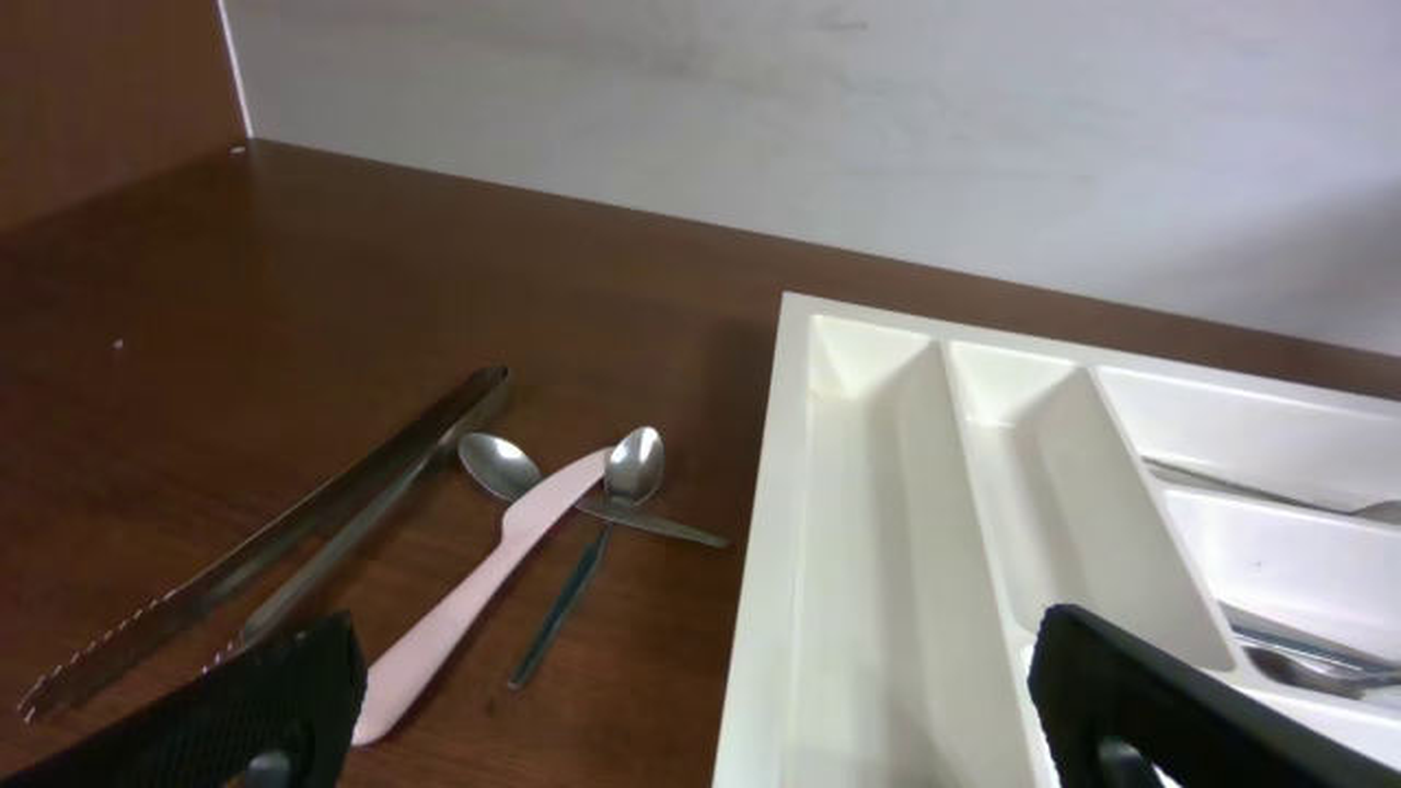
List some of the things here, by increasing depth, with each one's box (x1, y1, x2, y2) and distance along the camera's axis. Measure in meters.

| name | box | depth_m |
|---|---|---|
| pink plastic knife | [352, 449, 611, 746] | 0.250 |
| metal spoon | [1243, 646, 1401, 700] | 0.298 |
| metal tongs | [18, 366, 510, 722] | 0.316 |
| metal spoon | [458, 433, 729, 547] | 0.328 |
| metal spoon | [508, 427, 663, 690] | 0.330 |
| white cutlery tray | [714, 293, 1401, 788] | 0.344 |

